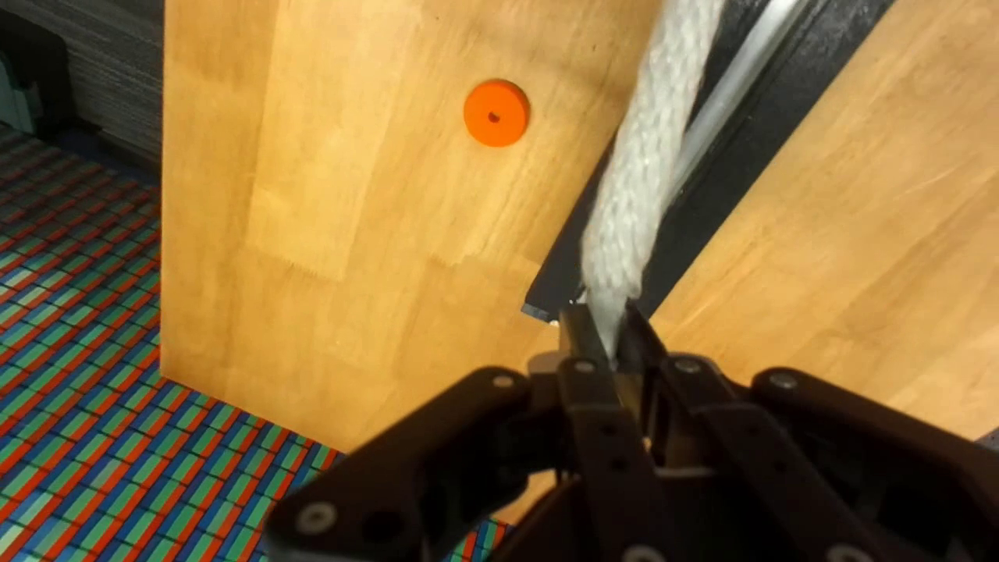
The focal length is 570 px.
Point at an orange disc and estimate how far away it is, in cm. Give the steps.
Location: (497, 108)
Endpoints: (496, 80), (496, 146)
Apparent size = 146 - 80 = 66 px
True size ~ 3.6 cm
Distance from the camera = focal length * true size / apparent size = 570 * 3.6 / 66 = 31.1 cm
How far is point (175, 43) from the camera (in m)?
0.348
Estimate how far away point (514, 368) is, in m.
0.450
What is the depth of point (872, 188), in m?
0.312
